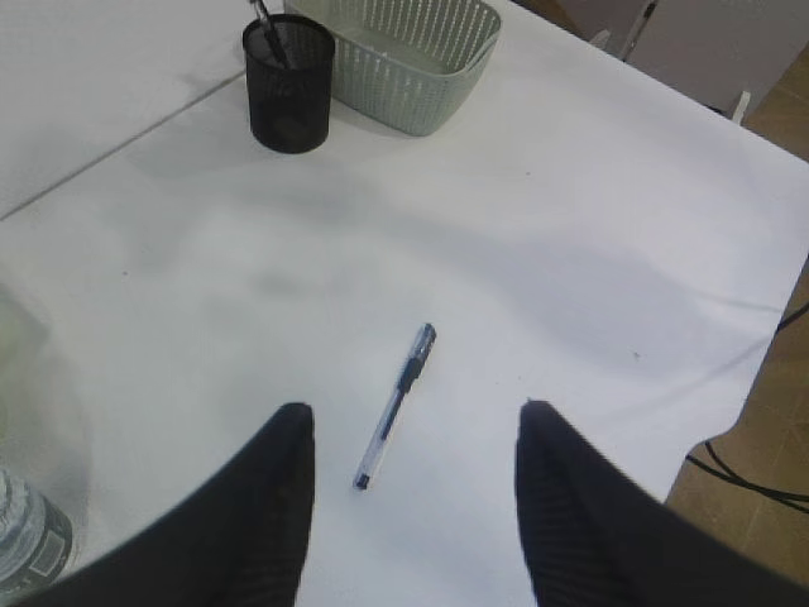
The horizontal offset in the image from the tool tip to the bottle at 34,531 is 8 inches to the left.
The pen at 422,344 sits 16 inches from the gripper's fingertips.
The approach depth from the fingertips to the bottle at 34,531 is about 6 inches.
